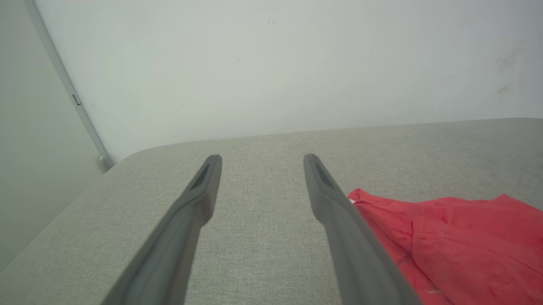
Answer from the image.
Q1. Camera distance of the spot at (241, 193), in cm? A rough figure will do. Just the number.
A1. 32

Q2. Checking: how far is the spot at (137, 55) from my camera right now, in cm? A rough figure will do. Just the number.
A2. 64

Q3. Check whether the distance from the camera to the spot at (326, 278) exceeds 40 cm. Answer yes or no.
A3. No.

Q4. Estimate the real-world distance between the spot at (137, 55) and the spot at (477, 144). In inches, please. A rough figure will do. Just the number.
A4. 35

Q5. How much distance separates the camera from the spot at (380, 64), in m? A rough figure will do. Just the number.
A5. 0.64

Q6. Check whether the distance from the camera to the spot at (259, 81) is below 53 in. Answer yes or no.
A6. Yes.

